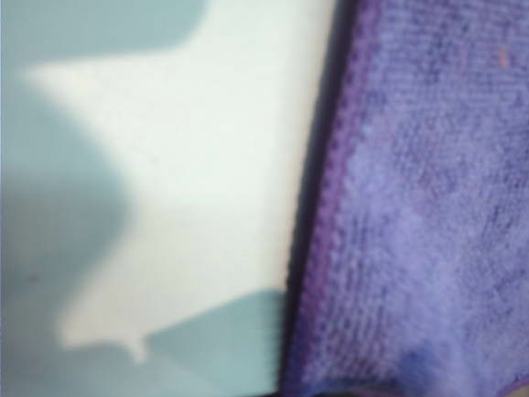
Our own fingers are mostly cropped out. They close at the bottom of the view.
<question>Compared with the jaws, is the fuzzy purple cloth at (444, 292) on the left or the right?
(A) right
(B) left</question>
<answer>A</answer>
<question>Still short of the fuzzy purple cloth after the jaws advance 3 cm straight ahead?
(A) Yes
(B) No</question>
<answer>B</answer>
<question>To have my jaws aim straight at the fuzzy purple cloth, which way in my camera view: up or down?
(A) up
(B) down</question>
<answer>A</answer>
